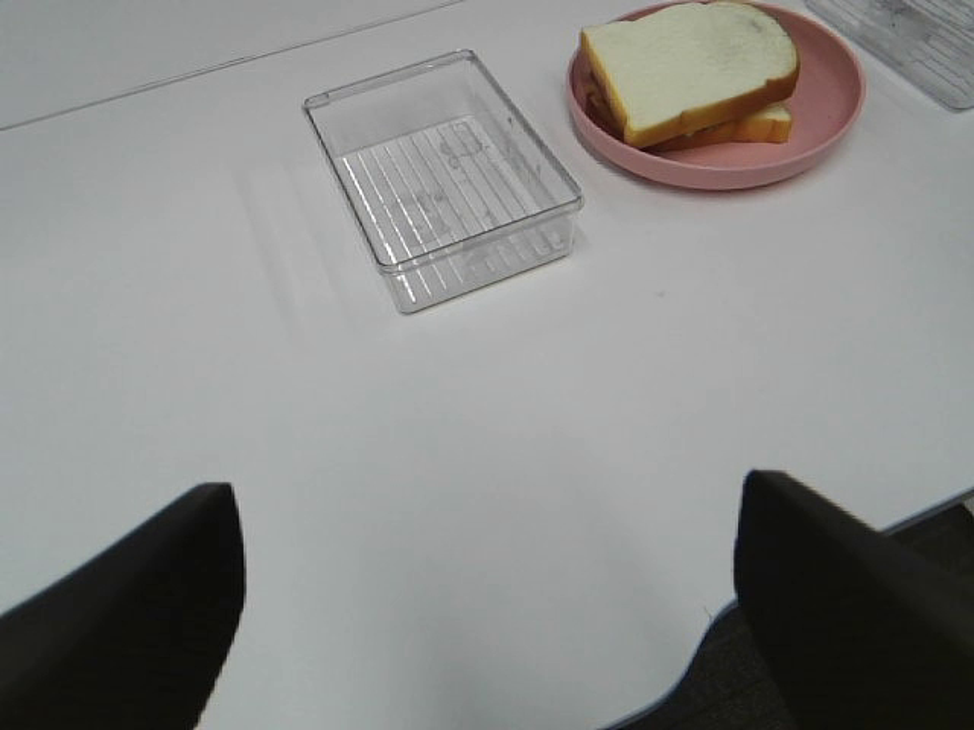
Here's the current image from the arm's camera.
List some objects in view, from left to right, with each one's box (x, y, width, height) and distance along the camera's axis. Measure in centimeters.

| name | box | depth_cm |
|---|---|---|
| clear plastic basket | [304, 50, 279, 263] | 54.0 |
| pink plate | [568, 3, 298, 187] | 55.1 |
| bread slice | [581, 0, 218, 148] | 52.2 |
| bread slice | [583, 79, 210, 73] | 52.7 |
| clear plastic basket | [807, 0, 167, 110] | 54.5 |

